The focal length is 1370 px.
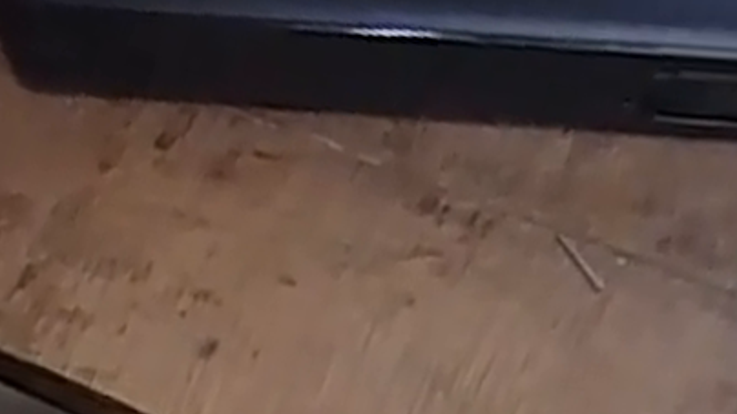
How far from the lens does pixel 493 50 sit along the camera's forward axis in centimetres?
21.1

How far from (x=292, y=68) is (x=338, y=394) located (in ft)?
0.176

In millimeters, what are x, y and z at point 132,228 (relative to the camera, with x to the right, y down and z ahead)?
(-38, 3, 221)

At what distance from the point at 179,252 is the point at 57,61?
40 millimetres

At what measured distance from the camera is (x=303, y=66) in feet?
0.725

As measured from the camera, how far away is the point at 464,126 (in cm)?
22.7

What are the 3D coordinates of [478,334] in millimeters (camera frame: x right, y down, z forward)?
(17, 19, 207)

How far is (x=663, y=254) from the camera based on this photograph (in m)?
0.215

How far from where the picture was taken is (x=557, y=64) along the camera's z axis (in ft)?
0.693

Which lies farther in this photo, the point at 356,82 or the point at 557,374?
the point at 356,82

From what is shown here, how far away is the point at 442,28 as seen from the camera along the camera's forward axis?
212 millimetres

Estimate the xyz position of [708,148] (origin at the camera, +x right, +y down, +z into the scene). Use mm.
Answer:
(56, -9, 222)

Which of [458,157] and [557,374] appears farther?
[458,157]

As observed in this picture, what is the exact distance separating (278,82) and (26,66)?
0.044 meters

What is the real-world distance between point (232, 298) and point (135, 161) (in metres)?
0.032

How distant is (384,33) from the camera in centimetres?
21.3

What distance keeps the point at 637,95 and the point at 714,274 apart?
0.100 ft

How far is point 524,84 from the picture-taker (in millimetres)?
218

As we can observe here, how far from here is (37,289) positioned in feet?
0.706

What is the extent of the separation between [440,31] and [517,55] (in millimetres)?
12
